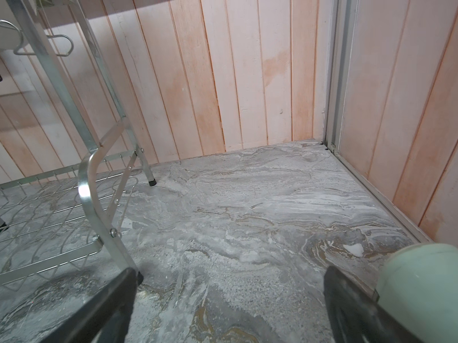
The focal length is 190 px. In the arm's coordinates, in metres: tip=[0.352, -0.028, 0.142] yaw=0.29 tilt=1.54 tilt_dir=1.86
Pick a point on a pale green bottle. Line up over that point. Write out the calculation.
Pale green bottle: pixel (444, 296)
Where the gripper would land: below the image
Error right in the image ~ 0.123 m
Error up in the image ~ 0.005 m
Image right, in the arm's axes = (cos(yaw), sin(yaw)) = (cos(0.29), sin(0.29)) = (0.958, 0.286)
Image up, in the arm's axes = (-sin(yaw), cos(yaw)) = (-0.286, 0.958)
Move = error right * image right + error up * image up = 0.123 * (0.958, 0.286) + 0.005 * (-0.286, 0.958) = (0.116, 0.040) m
New position = tip + move = (0.352, -0.028) + (0.116, 0.040) = (0.468, 0.012) m
Length of the move = sqrt(0.116**2 + 0.040**2) = 0.123 m
Lined up before moving (within 0.02 m)? 0.123 >= 0.02, so no
